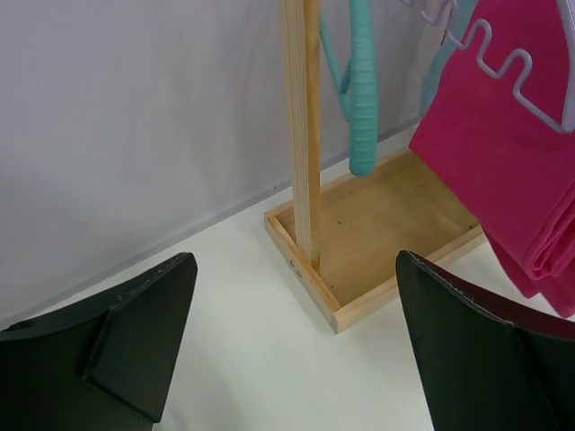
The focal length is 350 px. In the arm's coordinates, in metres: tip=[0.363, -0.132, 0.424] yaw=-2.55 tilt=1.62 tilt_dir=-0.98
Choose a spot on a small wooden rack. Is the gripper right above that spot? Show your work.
Small wooden rack: at (301, 135)
Going straight down, the gripper lands: below the picture
Offset right in the picture: about 0.001 m
Offset up in the picture: about 0.240 m
Picture right, in the arm's axes = (cos(yaw), sin(yaw)) = (cos(-2.55), sin(-2.55)) = (-0.830, -0.558)
Picture up, in the arm's axes = (-sin(yaw), cos(yaw)) = (0.558, -0.830)
Move = offset right * picture right + offset up * picture up = 0.001 * (-0.830, -0.558) + 0.240 * (0.558, -0.830) = (0.133, -0.200) m
Target = tip + move = (0.363, -0.132) + (0.133, -0.200) = (0.496, -0.332) m
Length of the move = sqrt(0.133^2 + (-0.200)^2) = 0.240 m
Lined up (within 0.02 m)? 0.240 >= 0.02, so no
